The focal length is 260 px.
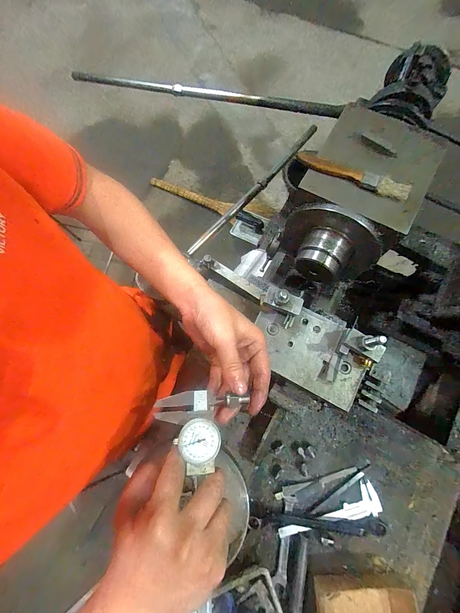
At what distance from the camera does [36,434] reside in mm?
193

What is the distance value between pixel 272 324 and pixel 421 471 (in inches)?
17.63

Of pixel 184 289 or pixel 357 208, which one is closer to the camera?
pixel 184 289

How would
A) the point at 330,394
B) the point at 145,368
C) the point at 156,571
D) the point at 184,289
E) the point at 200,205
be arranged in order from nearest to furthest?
the point at 156,571, the point at 184,289, the point at 145,368, the point at 330,394, the point at 200,205

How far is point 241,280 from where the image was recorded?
453mm

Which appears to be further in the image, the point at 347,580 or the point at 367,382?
the point at 347,580

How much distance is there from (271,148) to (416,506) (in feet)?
5.728

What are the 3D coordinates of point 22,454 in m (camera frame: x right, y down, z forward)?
(-0.147, 0.105, 0.185)

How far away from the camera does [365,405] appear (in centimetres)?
39.1

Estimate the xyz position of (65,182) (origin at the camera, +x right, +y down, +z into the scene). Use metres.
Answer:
(-0.167, -0.126, 0.264)

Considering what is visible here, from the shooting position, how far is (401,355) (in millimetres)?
856

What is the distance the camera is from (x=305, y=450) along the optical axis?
51.9 centimetres

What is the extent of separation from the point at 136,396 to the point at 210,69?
277.0 cm

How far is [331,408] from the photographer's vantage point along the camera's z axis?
551mm

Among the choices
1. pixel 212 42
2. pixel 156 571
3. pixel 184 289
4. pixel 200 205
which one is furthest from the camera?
pixel 212 42

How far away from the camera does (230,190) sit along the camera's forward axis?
1.689 metres

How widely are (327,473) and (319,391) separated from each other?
265 millimetres

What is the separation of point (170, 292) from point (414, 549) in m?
0.662

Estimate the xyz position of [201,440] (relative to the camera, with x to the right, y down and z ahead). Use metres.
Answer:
(-0.026, 0.121, 0.234)

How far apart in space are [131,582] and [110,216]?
0.327m

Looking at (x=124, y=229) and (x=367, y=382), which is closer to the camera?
(x=124, y=229)

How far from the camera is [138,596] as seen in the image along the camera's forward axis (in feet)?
0.579

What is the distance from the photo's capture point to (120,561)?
18.1 centimetres
